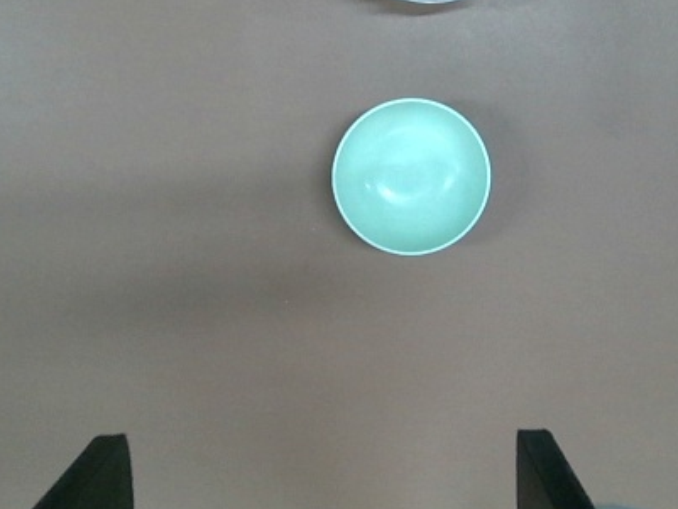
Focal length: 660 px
the spot at pixel column 531, row 339 distance from lens (inches): 24.8
the spot at pixel column 557, row 322 distance from lens (inches): 24.6
the spot at pixel column 158, row 242 distance from lens (inches): 25.0
the spot at pixel column 281, row 295 distance from lens (inches): 25.1
the spot at pixel column 252, row 410 distance from lens (inches): 26.3
the spot at pixel column 254, row 215 distance from lens (inches): 24.5
the spot at pixel column 213, row 362 camera range (inches): 26.0
the spot at pixel column 213, row 362 / the spot at pixel column 158, row 242 distance (inches): 5.1
